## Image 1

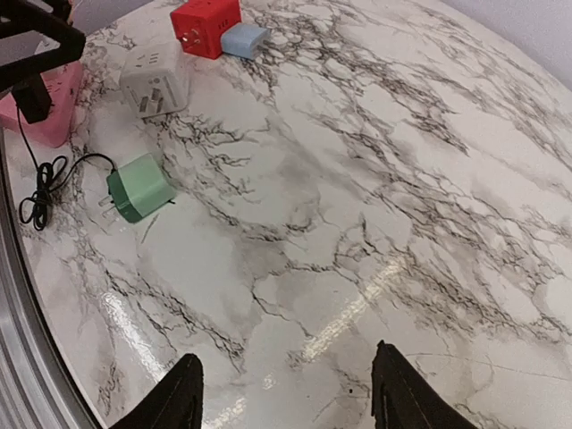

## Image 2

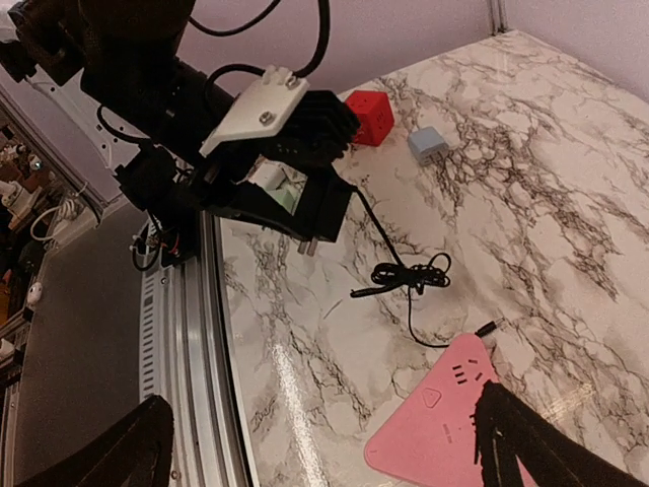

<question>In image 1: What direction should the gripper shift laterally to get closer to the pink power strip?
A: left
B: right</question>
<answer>A</answer>
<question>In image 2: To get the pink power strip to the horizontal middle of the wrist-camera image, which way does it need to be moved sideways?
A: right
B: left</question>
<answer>B</answer>
